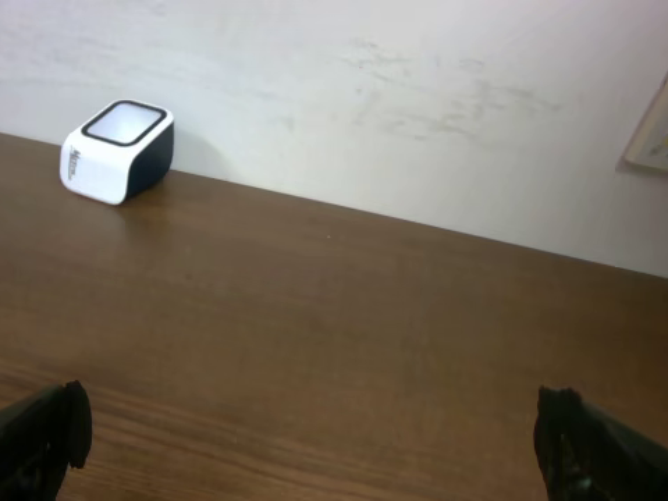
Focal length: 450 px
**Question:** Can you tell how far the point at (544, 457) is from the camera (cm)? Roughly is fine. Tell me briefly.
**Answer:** The depth of the point at (544, 457) is 9 centimeters.

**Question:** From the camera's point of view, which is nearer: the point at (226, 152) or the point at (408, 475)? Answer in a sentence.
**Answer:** Between the point at (408, 475) and the point at (226, 152), the nearer to the camera turns out to be the point at (408, 475).

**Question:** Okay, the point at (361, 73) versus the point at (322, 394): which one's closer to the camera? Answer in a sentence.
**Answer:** Comparing how far the point at (361, 73) and the point at (322, 394) are from the camera, the nearer is the point at (322, 394).

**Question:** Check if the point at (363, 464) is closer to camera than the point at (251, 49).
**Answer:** yes

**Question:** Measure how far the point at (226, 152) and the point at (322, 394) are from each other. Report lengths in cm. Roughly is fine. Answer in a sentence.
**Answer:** The 3D distance between the point at (226, 152) and the point at (322, 394) comes to 39 centimeters.

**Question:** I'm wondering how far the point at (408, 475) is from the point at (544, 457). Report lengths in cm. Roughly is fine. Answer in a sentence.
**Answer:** The vector from the point at (544, 457) to the point at (408, 475) has a length of 22 centimeters.

